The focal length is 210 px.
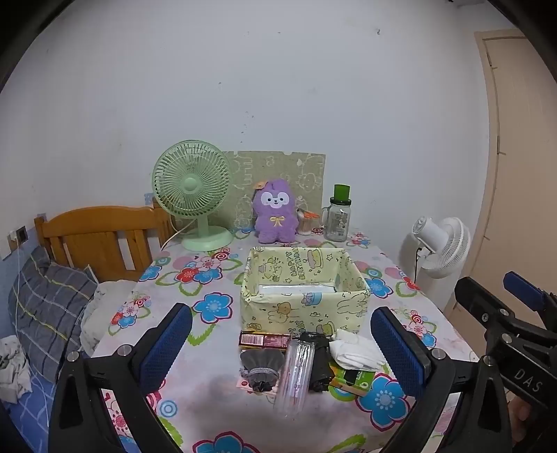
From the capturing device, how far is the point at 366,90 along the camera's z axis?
2.021 ft

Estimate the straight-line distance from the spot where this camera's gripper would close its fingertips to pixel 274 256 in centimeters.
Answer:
29.8

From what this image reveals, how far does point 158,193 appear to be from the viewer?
0.494 metres

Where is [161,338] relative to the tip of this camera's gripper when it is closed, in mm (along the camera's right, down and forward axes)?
(-50, 5, -57)

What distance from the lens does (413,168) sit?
766 millimetres

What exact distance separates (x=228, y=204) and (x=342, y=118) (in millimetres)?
528

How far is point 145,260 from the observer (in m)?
0.762

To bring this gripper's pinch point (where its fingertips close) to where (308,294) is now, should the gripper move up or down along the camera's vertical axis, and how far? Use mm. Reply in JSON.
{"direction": "down", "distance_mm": 35}

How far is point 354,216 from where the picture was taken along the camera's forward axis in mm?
830

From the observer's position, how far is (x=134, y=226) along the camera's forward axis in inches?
27.38

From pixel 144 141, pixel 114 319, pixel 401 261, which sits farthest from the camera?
pixel 401 261

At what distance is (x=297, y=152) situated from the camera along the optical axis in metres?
0.707

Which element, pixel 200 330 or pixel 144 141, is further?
pixel 144 141

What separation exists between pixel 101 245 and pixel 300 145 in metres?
0.928

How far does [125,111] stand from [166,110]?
18.5cm

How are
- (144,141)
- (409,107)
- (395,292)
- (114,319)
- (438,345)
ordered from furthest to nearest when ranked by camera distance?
(409,107) > (144,141) > (395,292) > (114,319) > (438,345)

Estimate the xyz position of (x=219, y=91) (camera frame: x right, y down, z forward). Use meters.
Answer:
(-0.208, -0.518, 0.576)

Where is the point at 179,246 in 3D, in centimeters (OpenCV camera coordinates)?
(-32.4, 0.9, 63.3)

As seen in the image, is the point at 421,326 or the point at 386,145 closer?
the point at 421,326

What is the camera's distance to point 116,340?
27.5cm

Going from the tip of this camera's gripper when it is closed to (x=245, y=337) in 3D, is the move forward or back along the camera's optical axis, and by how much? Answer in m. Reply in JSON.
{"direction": "forward", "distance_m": 0.144}

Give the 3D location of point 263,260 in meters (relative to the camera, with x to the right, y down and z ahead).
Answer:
(-0.036, 0.034, 0.430)

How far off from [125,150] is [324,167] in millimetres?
766

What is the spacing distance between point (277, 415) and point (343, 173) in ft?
2.519

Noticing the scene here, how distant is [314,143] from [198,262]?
0.553 meters

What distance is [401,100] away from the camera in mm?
635

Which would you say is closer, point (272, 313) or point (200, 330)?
point (272, 313)
